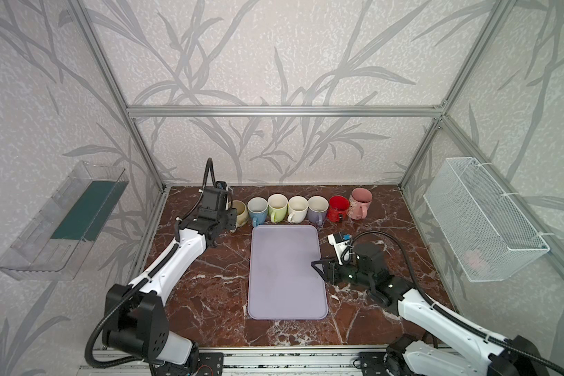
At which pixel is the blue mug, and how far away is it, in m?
(257, 206), 1.055 m
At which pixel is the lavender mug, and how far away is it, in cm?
(318, 205), 107.9 cm
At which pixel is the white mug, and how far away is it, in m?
(297, 205), 1.076 m
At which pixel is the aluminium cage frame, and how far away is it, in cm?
(133, 112), 95.9 cm
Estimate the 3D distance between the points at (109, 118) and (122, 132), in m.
0.084
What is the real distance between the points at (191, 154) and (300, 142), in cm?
49.5
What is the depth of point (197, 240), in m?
0.565
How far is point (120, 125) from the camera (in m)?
0.960
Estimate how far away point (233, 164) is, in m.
1.193
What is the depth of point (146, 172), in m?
1.159
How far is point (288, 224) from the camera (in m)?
1.085
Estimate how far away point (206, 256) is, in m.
0.995
